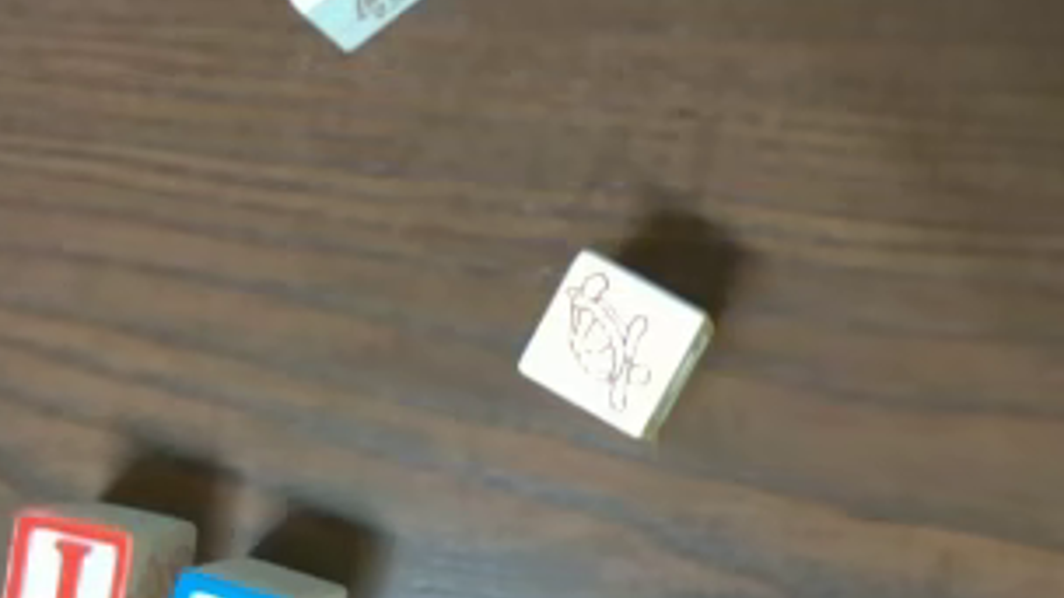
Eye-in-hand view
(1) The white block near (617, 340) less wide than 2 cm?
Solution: no
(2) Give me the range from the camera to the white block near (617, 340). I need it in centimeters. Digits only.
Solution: 24
